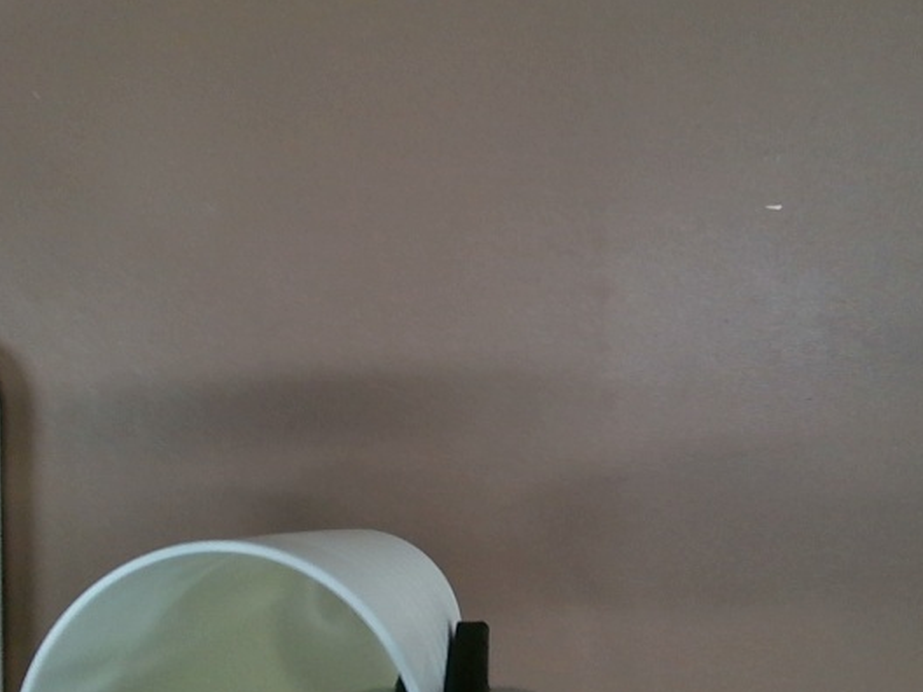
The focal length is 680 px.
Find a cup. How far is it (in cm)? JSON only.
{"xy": [203, 636], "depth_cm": 17.2}
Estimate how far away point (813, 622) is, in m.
0.29
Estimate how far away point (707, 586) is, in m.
0.29
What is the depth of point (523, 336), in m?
0.29
